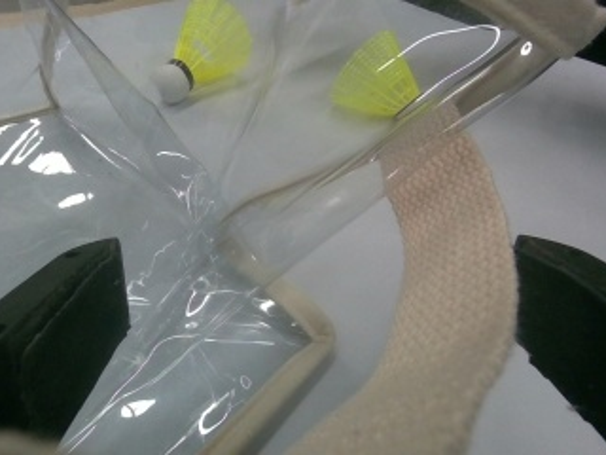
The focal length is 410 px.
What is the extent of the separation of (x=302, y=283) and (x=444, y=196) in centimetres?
10.8

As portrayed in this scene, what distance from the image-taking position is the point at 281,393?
143 millimetres

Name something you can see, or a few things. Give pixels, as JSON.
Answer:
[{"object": "woven strap", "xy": [449, 285]}]

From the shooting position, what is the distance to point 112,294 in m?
0.080

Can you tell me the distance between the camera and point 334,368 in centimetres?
16.5

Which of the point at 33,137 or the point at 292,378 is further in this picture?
the point at 33,137

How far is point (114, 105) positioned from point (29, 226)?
4.97 inches

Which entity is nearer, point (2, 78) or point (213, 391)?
point (213, 391)

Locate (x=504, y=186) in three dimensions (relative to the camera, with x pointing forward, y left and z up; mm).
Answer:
(285, -135, 27)

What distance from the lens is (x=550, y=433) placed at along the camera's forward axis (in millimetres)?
164

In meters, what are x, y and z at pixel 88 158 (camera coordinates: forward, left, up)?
(0.232, 0.127, 0.041)

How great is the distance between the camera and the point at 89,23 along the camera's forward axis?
377 mm

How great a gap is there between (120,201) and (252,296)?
93 millimetres

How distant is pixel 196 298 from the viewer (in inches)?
6.73

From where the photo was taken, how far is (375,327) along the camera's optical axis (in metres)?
0.184

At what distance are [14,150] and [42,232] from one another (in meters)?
0.074

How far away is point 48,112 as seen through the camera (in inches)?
10.06

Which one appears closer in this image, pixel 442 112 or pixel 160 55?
pixel 442 112
